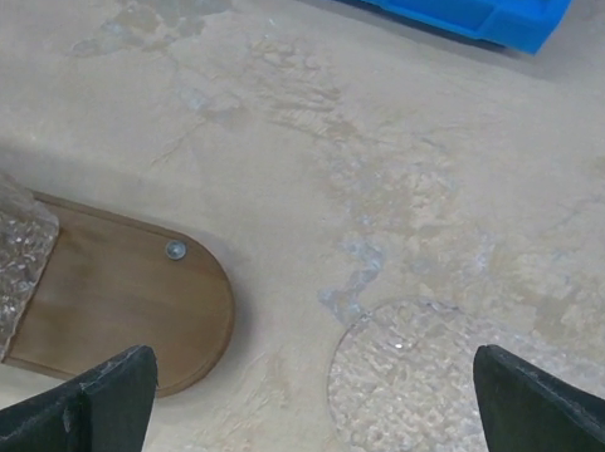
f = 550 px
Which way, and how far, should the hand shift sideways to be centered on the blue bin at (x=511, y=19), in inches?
4.9 in right.
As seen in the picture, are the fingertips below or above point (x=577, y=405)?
Above.
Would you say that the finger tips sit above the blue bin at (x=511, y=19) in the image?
No.
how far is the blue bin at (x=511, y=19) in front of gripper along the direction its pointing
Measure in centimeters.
Roughly 28.0 cm.
